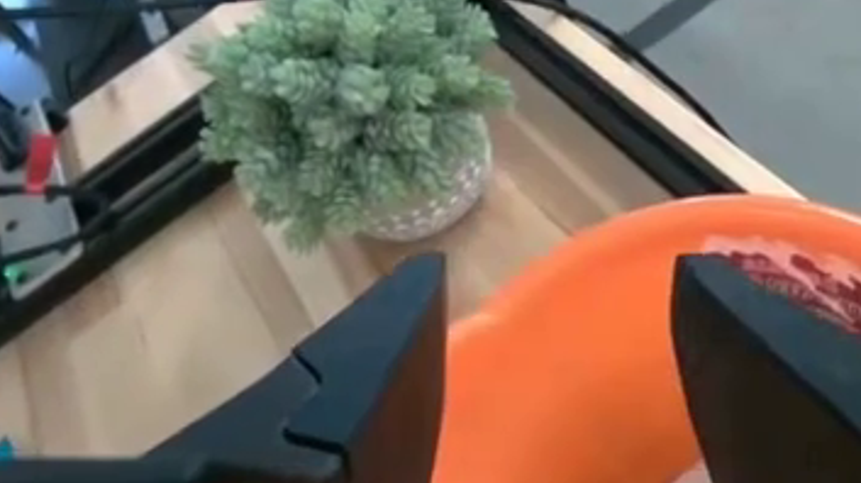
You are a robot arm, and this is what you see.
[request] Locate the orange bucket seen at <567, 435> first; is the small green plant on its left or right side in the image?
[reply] left
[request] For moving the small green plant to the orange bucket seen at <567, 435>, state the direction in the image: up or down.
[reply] down
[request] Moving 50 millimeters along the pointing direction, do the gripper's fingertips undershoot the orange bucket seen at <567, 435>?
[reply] Yes
